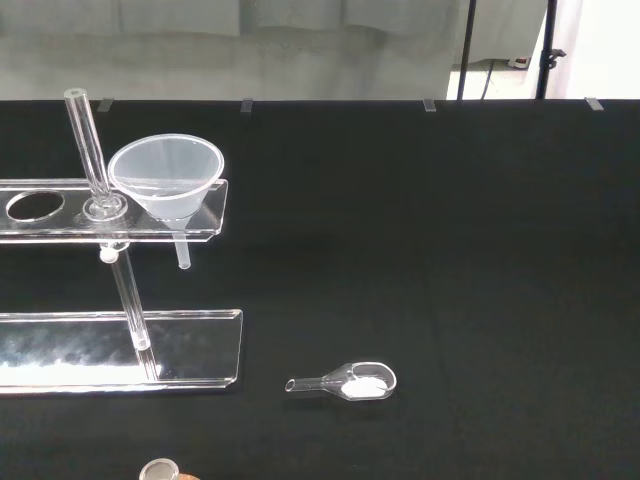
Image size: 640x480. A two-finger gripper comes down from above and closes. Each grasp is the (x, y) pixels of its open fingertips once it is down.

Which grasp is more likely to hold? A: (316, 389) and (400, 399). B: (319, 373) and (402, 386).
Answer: B

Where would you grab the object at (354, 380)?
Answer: [[359, 396], [360, 361]]

